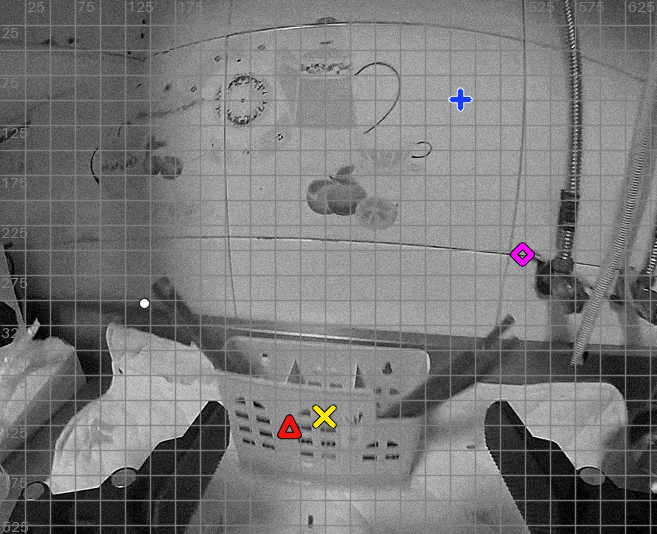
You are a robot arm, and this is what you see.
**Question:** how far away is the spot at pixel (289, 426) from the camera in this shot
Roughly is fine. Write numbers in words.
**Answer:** twelve inches

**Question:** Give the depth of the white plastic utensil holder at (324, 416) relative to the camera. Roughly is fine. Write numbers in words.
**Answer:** eleven inches

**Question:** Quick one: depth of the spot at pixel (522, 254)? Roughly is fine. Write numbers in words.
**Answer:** fourteen inches

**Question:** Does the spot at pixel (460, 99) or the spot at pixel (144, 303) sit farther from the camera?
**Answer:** the spot at pixel (144, 303)

